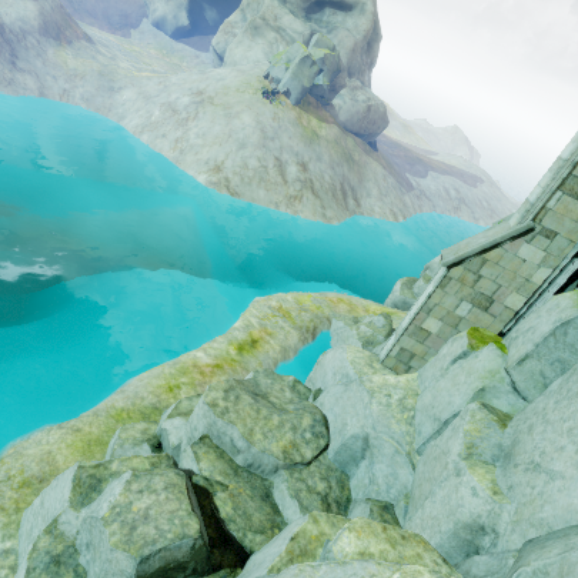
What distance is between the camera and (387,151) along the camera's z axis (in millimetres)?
60798

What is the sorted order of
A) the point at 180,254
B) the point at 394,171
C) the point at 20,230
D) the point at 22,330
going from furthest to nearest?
the point at 394,171 → the point at 180,254 → the point at 20,230 → the point at 22,330

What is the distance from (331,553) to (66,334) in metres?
16.3

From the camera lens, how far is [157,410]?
1524 centimetres

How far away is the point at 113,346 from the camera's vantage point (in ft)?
60.5

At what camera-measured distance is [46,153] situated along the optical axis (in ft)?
105

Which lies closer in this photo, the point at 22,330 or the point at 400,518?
the point at 400,518

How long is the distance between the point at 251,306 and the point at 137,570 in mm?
16330

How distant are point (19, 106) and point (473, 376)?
37354 mm

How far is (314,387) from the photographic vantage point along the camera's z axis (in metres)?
14.8

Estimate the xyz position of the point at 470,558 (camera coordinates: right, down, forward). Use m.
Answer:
(2.70, 4.08, 7.12)

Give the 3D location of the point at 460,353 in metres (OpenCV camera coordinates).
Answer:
(3.76, 1.44, 10.55)

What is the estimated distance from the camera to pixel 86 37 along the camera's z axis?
44.1 metres

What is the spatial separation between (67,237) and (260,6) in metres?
33.3

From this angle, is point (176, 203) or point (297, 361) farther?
point (176, 203)

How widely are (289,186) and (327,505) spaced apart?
30711 millimetres

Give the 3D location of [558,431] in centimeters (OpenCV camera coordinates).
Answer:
(404, 217, 729)

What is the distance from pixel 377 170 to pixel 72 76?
100ft

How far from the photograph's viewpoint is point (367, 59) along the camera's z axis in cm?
5054

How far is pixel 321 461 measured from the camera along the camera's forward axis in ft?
36.3

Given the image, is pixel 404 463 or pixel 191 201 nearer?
pixel 404 463

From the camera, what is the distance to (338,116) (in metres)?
45.0

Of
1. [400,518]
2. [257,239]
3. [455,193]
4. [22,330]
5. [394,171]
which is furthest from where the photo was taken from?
[455,193]
